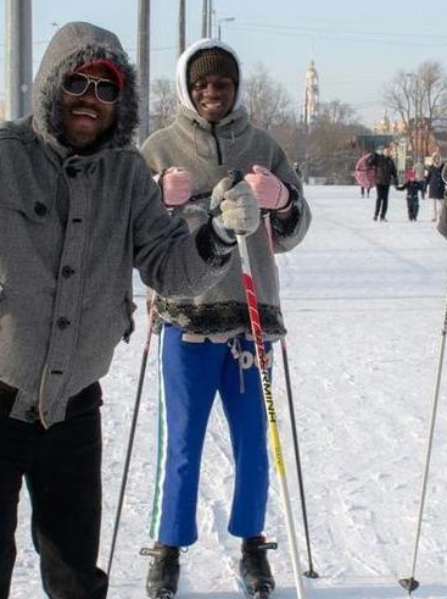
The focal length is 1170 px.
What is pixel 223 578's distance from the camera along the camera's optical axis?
4721 mm

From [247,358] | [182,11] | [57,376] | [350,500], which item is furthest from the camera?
[182,11]

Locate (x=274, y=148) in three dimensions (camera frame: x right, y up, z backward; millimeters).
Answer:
(201, 592, -4578)

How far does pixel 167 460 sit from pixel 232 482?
1.69 meters

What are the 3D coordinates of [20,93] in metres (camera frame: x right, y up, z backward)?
(-1.71, 1.73, -9.87)

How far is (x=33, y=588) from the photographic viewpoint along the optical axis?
4.52 meters

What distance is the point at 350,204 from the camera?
35879mm

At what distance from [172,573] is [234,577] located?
0.36 metres

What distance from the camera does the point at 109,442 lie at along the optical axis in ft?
21.9

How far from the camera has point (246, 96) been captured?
182 inches

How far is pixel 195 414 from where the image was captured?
441 cm

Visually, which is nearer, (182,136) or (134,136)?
(134,136)

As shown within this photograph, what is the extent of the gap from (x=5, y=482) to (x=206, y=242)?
86cm

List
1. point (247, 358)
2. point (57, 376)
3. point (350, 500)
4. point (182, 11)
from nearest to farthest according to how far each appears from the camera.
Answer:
point (57, 376), point (247, 358), point (350, 500), point (182, 11)

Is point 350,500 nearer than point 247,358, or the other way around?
point 247,358

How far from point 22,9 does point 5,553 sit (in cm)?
737

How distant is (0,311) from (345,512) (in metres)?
2.88

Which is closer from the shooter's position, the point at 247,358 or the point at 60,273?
the point at 60,273

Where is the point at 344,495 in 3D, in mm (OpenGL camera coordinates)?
(600, -976, -5803)

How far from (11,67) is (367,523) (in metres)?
5.81

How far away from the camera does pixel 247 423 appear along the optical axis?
444 cm

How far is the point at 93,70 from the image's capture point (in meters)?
3.14

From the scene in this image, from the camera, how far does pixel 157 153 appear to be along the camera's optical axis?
179 inches
